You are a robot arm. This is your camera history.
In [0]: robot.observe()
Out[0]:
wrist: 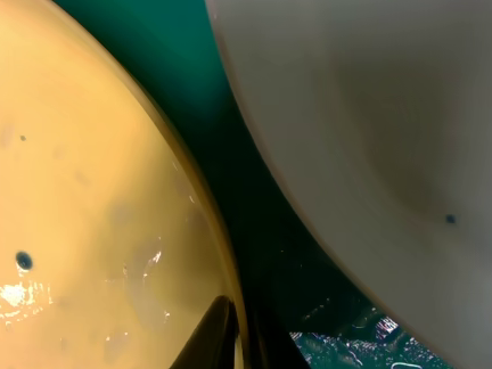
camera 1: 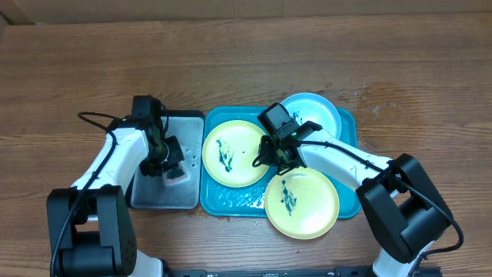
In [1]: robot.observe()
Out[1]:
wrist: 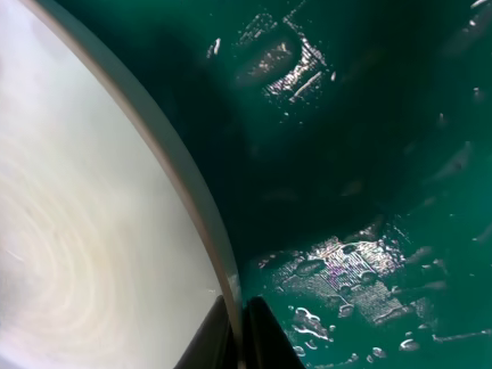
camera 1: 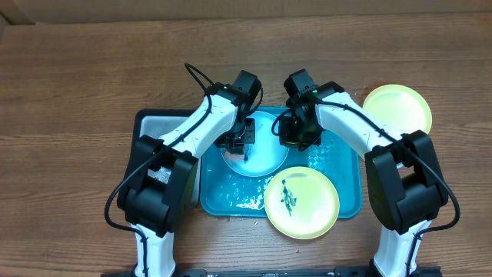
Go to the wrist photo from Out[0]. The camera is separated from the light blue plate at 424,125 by 7.6 cm.
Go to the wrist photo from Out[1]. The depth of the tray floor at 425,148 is 7.9 cm.
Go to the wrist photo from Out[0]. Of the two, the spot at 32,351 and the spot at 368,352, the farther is the spot at 32,351.
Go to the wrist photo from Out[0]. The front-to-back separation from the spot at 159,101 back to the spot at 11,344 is 3.4 cm.
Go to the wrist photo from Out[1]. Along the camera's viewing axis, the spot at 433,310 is 9.7 cm out.
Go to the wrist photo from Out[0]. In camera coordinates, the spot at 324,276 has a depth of 9.1 cm.
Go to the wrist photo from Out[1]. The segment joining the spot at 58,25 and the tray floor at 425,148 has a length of 8.9 cm.
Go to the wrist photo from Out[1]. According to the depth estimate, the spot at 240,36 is 7.9 cm from the camera.
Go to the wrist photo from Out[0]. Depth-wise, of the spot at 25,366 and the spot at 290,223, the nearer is the spot at 290,223.
